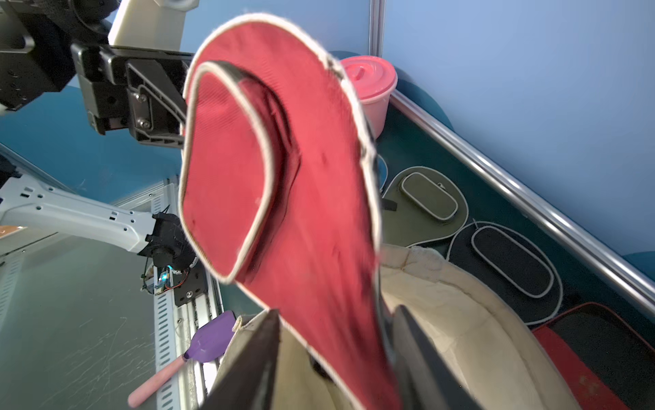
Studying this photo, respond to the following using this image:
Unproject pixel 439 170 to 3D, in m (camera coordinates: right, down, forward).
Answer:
(0.327, -0.071, 0.667)

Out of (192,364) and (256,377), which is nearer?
(256,377)

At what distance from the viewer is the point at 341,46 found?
2.572 ft

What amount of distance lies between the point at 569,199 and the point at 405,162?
0.363 meters

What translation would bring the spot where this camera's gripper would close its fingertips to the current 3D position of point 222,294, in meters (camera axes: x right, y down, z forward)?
(-0.245, 0.163, 0.439)

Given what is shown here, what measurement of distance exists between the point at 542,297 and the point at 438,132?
0.445 m

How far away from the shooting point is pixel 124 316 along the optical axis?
53.1 cm

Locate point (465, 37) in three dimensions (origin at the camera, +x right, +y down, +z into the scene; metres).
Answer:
(0.331, -0.353, 0.546)

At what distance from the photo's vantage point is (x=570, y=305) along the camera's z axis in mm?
433

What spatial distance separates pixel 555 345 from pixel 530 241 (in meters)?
0.200

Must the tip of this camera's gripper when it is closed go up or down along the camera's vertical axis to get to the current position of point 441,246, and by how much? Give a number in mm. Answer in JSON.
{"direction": "down", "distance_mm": 58}

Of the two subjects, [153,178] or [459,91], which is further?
[153,178]

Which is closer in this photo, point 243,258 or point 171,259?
point 243,258

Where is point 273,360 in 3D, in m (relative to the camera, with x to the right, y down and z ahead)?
(-0.020, 0.057, 0.086)

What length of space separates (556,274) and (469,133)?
0.361 m

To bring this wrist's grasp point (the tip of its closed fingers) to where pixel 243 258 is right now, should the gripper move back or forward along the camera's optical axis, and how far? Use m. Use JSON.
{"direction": "forward", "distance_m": 0.041}

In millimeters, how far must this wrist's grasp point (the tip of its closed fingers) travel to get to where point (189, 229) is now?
118

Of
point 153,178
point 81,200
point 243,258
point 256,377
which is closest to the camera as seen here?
point 256,377

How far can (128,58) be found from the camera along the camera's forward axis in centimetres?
18.8

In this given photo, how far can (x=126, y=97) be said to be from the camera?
0.681 ft

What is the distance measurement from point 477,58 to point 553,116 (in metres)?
0.202

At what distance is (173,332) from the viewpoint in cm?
49.8

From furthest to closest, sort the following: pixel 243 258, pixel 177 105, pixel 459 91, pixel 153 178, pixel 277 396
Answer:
pixel 153 178 > pixel 459 91 > pixel 277 396 > pixel 177 105 > pixel 243 258

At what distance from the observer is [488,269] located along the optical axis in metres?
0.475

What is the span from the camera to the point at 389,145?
0.746 metres

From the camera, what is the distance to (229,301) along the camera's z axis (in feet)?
1.714

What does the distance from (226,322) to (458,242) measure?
1.728 ft
